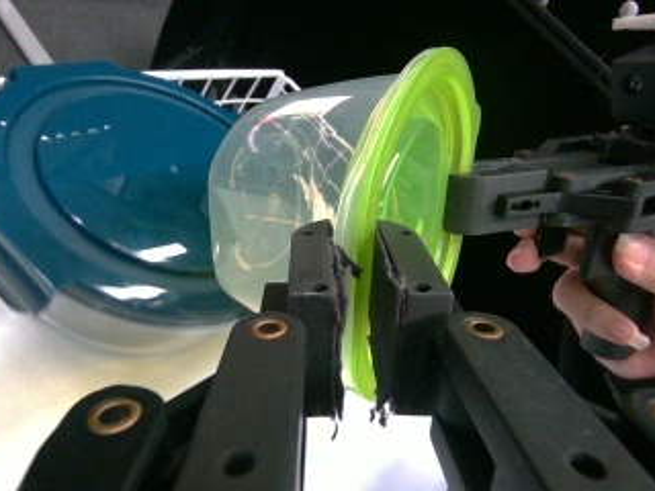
lens-to-dark blue lid at column 91, row 185 distance: 17.3 centimeters
the spot at pixel column 93, row 213 z-depth: 16.4 centimeters
farther object (the spot at pixel column 549, row 131 | the green lid at column 418, row 154): The spot at pixel column 549, row 131
estimated depth of the spot at pixel column 285, row 219: 16.5 centimeters
which farther the spot at pixel column 561, row 136 vs the spot at pixel column 600, row 199: The spot at pixel column 561, row 136
the spot at pixel column 510, row 359 depth (from camera): 6.6 centimeters
the spot at pixel column 44, row 291 distance from viewpoint: 14.1 centimeters
